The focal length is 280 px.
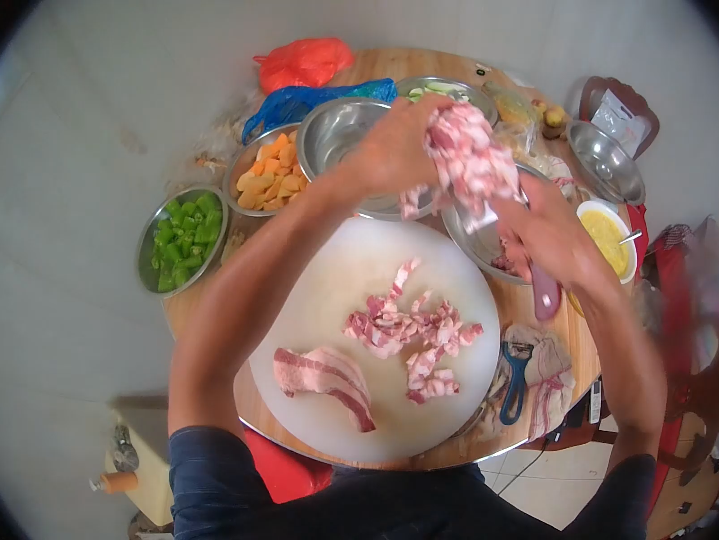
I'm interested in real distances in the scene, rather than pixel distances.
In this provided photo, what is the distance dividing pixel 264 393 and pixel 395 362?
0.222m

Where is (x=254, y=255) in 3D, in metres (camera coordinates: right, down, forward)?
(-0.086, -0.012, 0.214)

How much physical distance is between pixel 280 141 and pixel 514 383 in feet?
2.243

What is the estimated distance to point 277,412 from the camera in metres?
0.399

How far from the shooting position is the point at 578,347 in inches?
15.59

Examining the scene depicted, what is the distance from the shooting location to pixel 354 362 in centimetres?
38.9

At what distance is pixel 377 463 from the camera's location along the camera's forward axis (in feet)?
1.226

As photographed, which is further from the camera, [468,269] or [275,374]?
[468,269]

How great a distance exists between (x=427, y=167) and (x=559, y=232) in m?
0.135

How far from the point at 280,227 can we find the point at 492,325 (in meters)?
0.361

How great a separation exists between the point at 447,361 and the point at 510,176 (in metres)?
0.288

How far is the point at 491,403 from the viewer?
1.263 feet

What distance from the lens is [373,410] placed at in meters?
0.390

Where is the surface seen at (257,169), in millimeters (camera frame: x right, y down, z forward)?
(-240, -238, 593)

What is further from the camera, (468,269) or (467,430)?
(468,269)

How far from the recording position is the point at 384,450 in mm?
375

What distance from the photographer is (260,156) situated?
59.2 centimetres

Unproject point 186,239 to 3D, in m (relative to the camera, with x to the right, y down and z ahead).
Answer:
(-0.363, -0.065, 0.497)

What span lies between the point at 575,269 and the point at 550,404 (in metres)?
0.337

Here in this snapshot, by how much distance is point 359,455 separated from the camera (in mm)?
379
